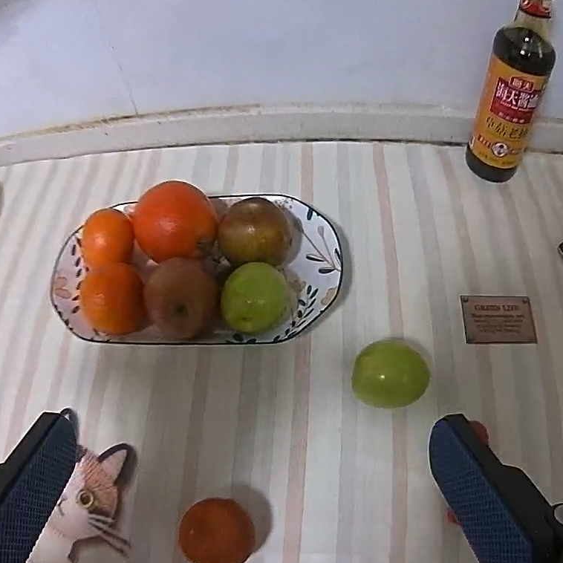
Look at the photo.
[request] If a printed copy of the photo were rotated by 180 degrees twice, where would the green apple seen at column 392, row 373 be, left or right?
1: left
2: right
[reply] 2: right
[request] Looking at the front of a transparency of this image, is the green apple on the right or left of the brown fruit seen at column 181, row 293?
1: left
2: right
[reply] 2: right
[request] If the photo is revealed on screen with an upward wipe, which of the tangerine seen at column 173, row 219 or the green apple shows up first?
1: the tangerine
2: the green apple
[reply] 2: the green apple
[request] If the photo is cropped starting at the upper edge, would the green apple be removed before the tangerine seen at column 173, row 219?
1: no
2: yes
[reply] 1: no
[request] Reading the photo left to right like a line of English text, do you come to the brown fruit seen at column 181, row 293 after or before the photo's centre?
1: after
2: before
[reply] 2: before
